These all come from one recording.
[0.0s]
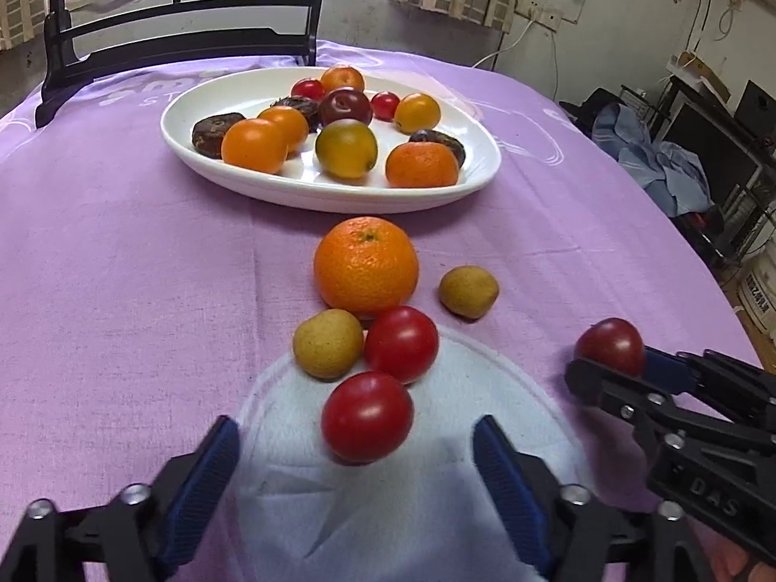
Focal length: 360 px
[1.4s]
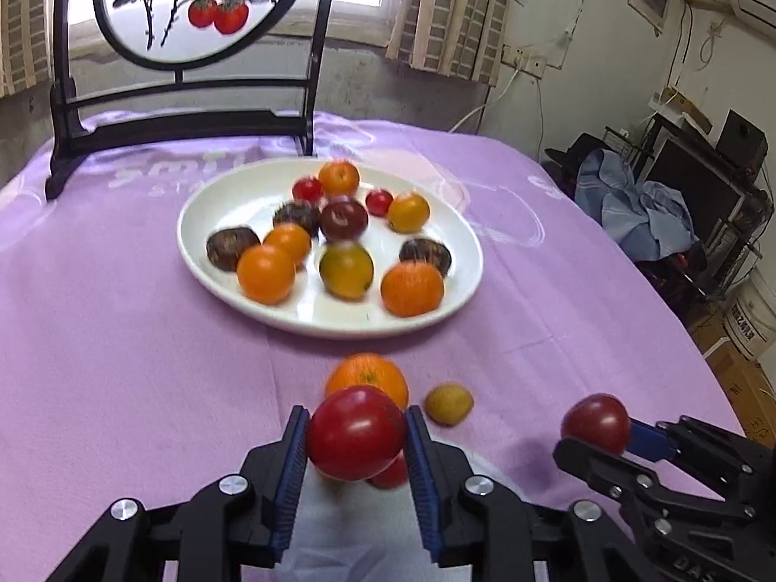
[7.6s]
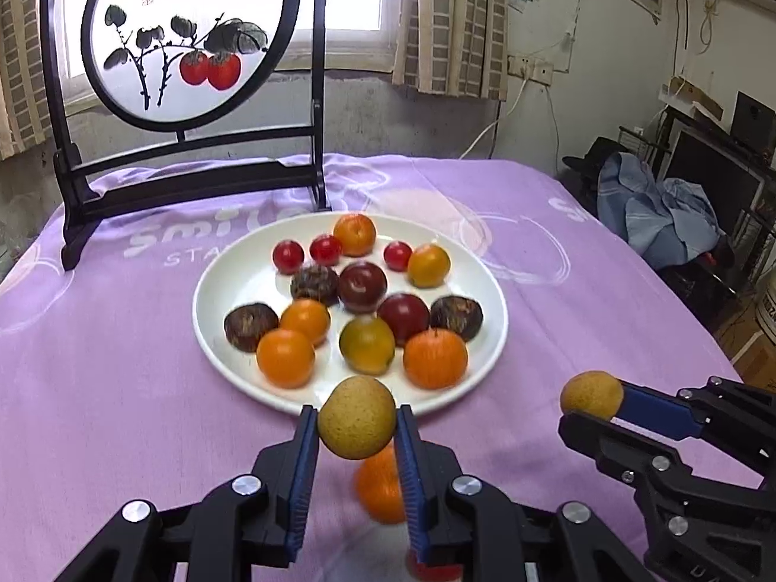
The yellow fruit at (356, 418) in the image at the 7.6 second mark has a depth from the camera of 10.7 cm.
